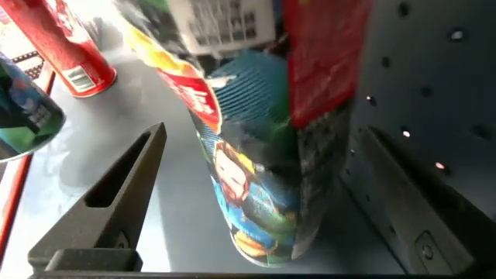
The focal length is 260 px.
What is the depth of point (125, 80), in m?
0.373
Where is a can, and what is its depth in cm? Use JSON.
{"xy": [45, 19], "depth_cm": 26.2}
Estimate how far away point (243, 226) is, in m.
0.133
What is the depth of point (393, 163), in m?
0.095
